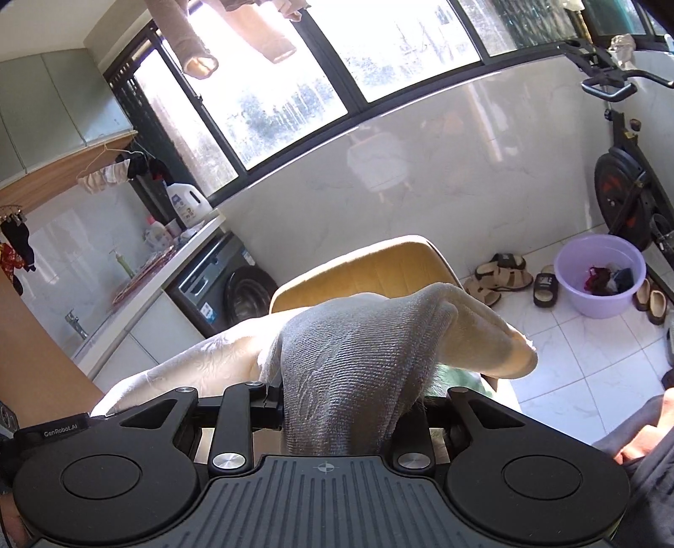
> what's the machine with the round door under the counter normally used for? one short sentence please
it's used for washing clothes.
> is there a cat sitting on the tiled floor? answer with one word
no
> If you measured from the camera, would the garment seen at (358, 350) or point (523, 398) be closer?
the garment seen at (358, 350)
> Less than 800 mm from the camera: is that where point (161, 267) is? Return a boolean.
false
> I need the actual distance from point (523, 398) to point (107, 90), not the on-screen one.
2709 mm
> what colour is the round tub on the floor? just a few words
light purple
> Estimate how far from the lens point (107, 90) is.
1338 mm
